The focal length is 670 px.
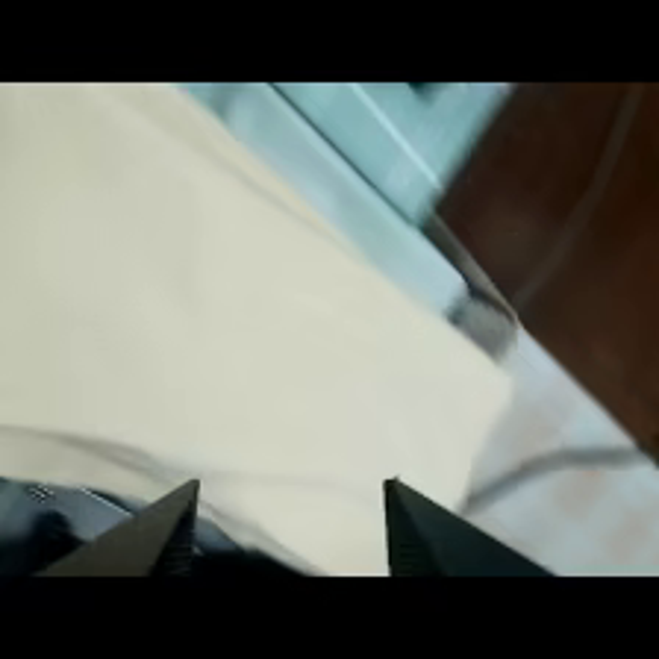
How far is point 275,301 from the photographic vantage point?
364 millimetres

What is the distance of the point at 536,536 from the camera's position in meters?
0.539

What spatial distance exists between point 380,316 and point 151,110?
16.8 cm

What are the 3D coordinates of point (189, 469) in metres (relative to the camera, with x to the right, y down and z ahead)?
(-0.056, 0.059, 0.393)

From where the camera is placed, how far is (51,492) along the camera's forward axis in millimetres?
372

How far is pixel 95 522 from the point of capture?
39.0 centimetres

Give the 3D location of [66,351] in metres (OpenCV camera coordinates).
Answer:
(-0.110, -0.008, 0.339)

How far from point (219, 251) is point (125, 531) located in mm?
210

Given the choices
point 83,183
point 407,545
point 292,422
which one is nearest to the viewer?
point 407,545

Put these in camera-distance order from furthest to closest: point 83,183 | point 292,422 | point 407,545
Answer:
point 292,422
point 83,183
point 407,545

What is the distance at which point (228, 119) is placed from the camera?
12.41 inches

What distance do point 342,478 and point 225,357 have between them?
123 mm

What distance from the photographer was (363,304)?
1.256 feet

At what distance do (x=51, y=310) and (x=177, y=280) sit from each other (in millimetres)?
63

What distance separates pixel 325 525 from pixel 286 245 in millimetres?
195

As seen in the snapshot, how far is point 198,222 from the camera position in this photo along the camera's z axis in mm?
331

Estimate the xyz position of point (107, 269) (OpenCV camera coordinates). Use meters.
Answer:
(-0.087, -0.048, 0.327)

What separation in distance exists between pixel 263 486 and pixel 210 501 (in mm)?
34

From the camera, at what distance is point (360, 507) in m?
0.451

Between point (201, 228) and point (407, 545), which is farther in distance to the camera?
point (201, 228)

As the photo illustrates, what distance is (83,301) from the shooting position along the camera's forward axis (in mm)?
330

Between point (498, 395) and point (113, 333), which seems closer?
point (113, 333)
